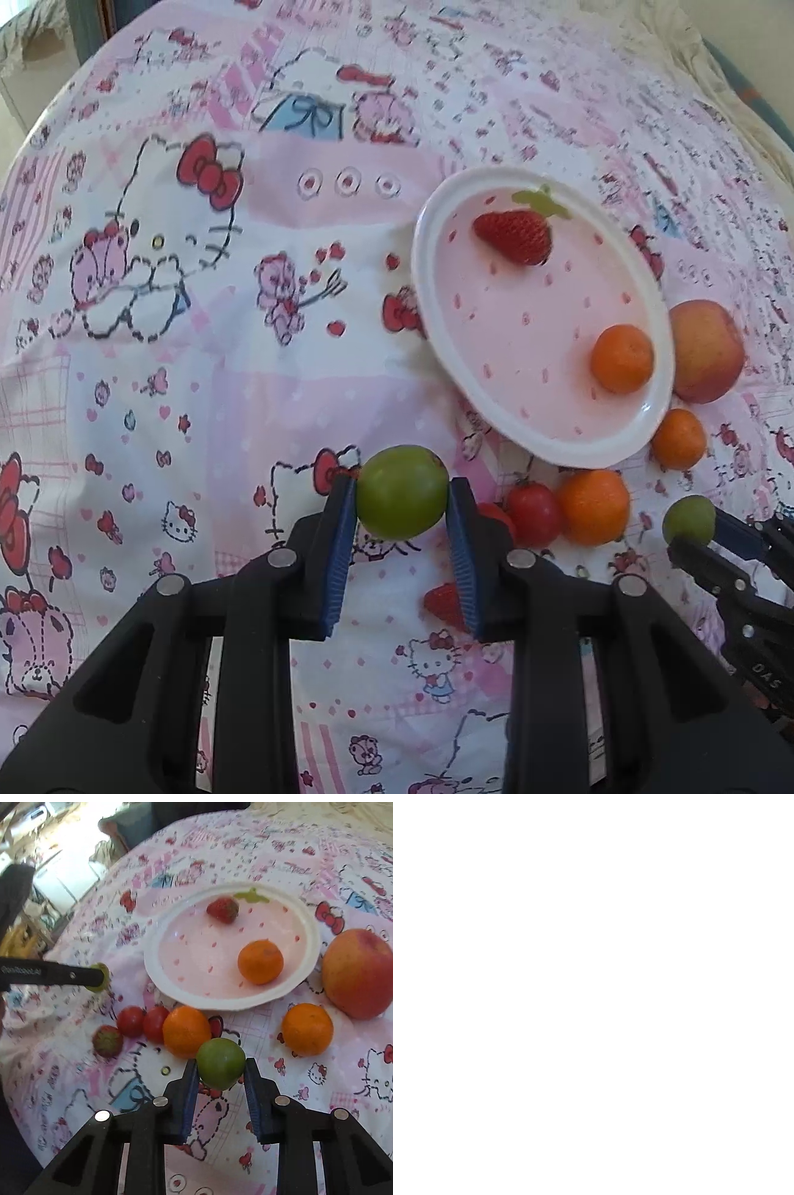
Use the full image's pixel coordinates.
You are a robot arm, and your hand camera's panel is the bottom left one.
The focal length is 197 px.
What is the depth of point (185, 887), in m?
0.262
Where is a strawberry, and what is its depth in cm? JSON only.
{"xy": [224, 909], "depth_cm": 21.5}
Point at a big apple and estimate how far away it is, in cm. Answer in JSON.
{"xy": [360, 972], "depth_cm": 12.3}
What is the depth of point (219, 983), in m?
0.204
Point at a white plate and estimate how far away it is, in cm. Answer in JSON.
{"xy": [311, 929], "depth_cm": 18.6}
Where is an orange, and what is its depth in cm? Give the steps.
Pixel: (260, 961)
Endpoints: (247, 944), (273, 980)
Size in pixels = sqrt((273 - 247)^2 + (980 - 944)^2) = 44 px
Real size: about 4.1 cm
Distance from the camera = focal length * real size / size in pixels = 197 * 4.1 / 44 = 18.4 cm
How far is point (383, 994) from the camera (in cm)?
12.0
